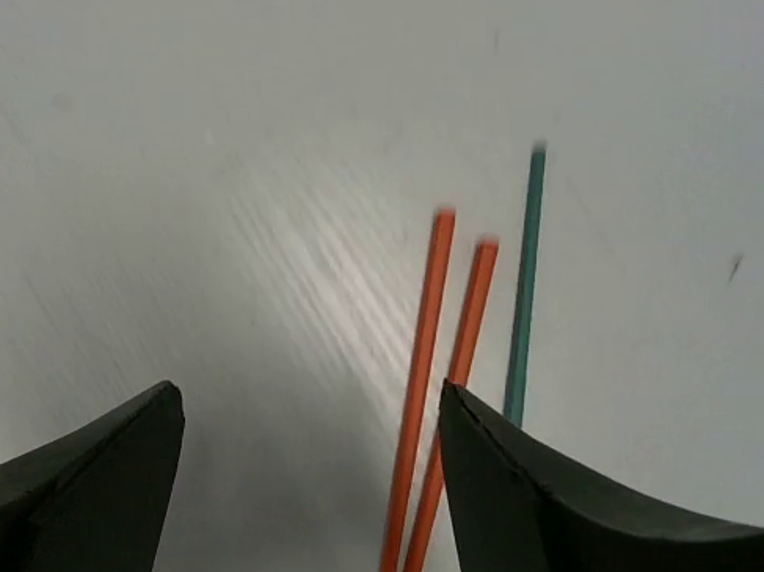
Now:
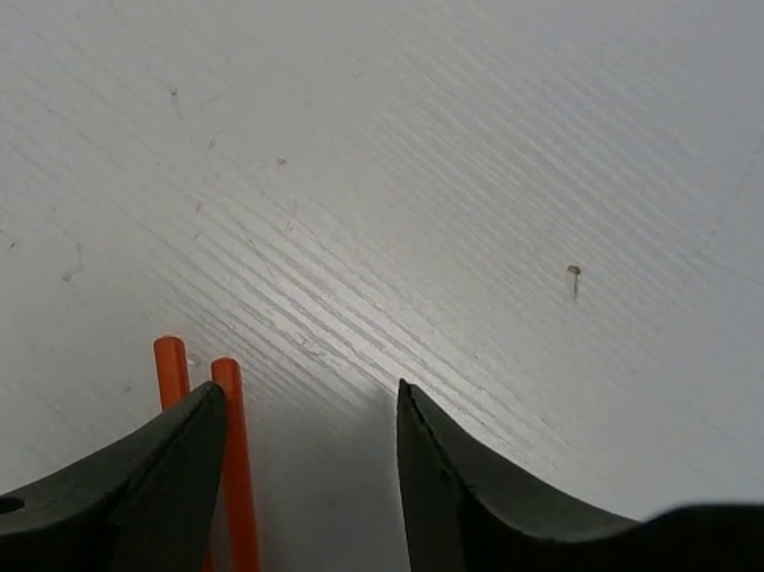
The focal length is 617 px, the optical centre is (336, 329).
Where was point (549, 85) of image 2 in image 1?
[757, 153]
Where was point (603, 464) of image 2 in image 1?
[704, 417]
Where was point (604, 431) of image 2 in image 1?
[712, 396]
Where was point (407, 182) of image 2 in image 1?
[639, 186]
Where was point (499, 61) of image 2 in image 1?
[729, 124]
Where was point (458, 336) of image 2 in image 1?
[639, 300]
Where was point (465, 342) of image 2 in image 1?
[642, 305]
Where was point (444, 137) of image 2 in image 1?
[674, 164]
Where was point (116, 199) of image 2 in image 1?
[444, 128]
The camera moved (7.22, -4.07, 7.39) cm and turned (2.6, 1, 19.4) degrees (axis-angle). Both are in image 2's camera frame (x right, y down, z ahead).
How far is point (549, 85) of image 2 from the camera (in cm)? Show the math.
In image 1: (757, 153)
Lens distortion: small
Corrected for the turn = (757, 153) rotated by (-2.6, -1, -19.4) degrees = (660, 60)
Parallax in x = 660 - 549 = 111 px
Pixels from centre = 660 - 336 = 324 px
Depth = (focal length * move right - pixels from centre * move ahead) / parallax = (617 * 7.22 - 324 * 7.39) / 111 = (4454.74 - 2394.36) / 111 = 2060.38 / 111 = 18.6 cm
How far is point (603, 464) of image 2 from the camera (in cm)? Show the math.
In image 1: (704, 417)
Lens distortion: small
Corrected for the turn = (704, 417) rotated by (-2.6, -1, -19.4) degrees = (704, 319)
Parallax in y = 319 - 464 = -145 px
Pixels from centre = 319 - 329 = -10 px
Depth = (focal length * move down - pixels from centre * move ahead) / parallax = (617 * (-4.07) - (-10) * 7.39) / (-145) = (-2511.19 - (-73.9)) / (-145) = -2437.29 / (-145) = 16.8 cm
